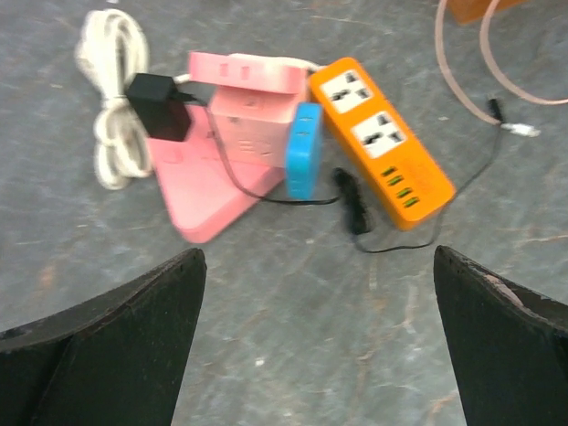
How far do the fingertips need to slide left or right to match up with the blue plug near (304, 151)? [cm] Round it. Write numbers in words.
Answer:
Left: one centimetre
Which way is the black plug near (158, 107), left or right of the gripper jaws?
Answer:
Left
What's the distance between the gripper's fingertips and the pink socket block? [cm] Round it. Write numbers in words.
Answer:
Sixteen centimetres
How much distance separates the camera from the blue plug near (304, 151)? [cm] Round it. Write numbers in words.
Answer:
Twenty-six centimetres
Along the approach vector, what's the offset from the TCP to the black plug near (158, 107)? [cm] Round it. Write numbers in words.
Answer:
Sixteen centimetres
